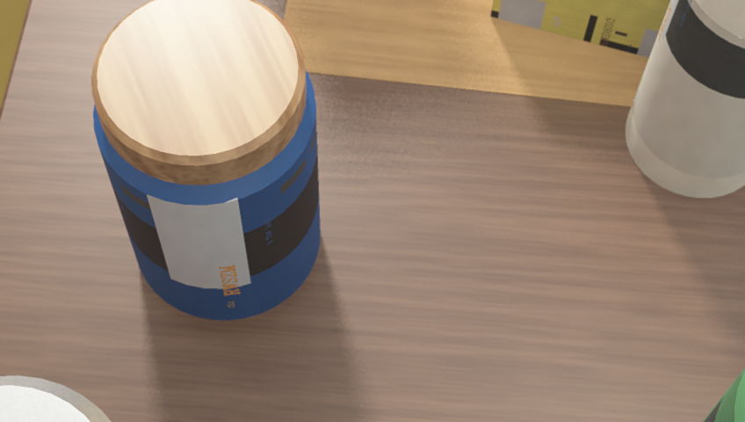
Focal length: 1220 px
Is the camera more than 40 inches away from pixel [681, 115]? Answer yes or no. No.
Is the camera closer to the jar at [211, 152] than to pixel [662, 91]? Answer yes or no. Yes.
Compute the depth of pixel [410, 29] in camera coordinates. Answer in inches. 19.5 inches.
Quick one: depth of pixel [734, 159] (inches)? 17.2 inches.
From the viewpoint of this shot, is pixel [595, 24] under 8 inches away? Answer yes or no. No.
Along the camera's viewing axis, how much farther is pixel [137, 0] than pixel [44, 415] (inches)? 8.3 inches.
What's the distance between pixel [44, 415] and pixel [410, 29] (inches)? 10.1 inches.
I need the actual distance from pixel [595, 24] to the jar at [211, 152], not the on-screen one. Answer in inches. 8.0 inches.
